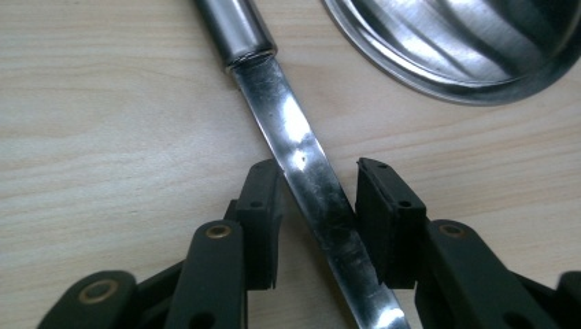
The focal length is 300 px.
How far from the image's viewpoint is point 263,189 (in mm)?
78

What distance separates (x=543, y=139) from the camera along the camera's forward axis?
135mm

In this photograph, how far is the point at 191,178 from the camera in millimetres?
112

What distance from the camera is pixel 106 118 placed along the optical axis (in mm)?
109

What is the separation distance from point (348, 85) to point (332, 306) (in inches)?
3.50

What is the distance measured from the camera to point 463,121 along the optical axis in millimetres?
130

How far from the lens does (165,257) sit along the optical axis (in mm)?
108

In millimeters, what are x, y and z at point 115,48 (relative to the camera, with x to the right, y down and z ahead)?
(-66, -44, 112)

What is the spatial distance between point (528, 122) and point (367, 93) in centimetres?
7.7

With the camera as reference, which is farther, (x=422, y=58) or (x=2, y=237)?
(x=422, y=58)

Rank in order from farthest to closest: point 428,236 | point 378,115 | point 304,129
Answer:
point 378,115 > point 304,129 > point 428,236

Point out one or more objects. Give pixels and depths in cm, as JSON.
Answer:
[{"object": "steel ladle", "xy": [302, 158], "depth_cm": 9.4}]

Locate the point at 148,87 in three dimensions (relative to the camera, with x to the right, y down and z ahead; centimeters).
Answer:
(-5.4, -3.0, 11.3)

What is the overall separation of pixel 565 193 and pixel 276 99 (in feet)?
0.450

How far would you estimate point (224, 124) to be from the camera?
0.378 ft

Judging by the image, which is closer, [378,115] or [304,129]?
[304,129]

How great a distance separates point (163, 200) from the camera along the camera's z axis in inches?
4.32

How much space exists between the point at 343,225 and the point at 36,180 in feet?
0.354
